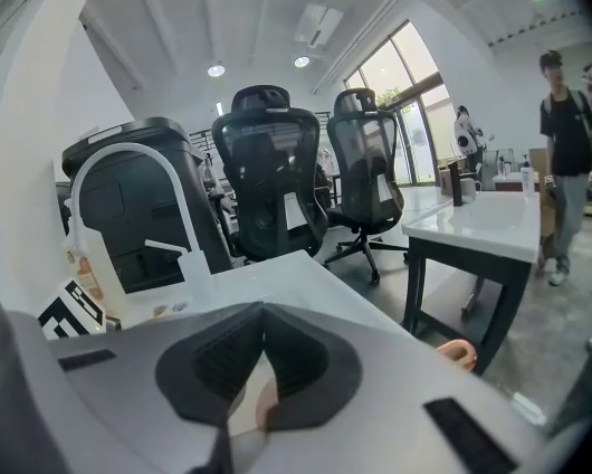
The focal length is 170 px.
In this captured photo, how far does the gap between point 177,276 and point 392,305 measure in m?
1.028

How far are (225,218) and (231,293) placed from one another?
2.120ft

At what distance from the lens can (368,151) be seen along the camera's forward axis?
2.962 ft

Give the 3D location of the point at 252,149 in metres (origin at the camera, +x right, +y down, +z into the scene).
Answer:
(-0.169, -0.359, 0.617)

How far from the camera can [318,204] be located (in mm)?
882

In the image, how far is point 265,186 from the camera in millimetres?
708

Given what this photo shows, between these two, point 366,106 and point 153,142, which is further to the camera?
point 366,106

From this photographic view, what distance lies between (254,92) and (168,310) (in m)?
0.827

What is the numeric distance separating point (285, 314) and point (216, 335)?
0.039 meters

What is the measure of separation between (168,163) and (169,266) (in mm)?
389

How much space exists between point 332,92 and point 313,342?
714.2 centimetres

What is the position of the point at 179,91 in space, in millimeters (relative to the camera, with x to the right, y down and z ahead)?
(-3241, -4232, 3108)

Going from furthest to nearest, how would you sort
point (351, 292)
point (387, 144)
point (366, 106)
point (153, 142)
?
point (387, 144)
point (366, 106)
point (153, 142)
point (351, 292)

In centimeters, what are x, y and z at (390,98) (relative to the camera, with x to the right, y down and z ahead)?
(282.0, -375.7, 366.5)

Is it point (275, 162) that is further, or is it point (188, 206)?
point (275, 162)

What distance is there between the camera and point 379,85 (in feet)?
12.117

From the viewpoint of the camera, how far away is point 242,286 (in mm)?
363

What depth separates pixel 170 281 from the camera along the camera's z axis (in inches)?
18.92

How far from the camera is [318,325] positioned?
3.17 inches

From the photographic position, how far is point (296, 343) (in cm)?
7.9

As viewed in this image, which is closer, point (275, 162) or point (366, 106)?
point (275, 162)

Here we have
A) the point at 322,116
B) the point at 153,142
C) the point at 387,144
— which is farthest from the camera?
the point at 322,116

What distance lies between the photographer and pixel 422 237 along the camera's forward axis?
1.551ft
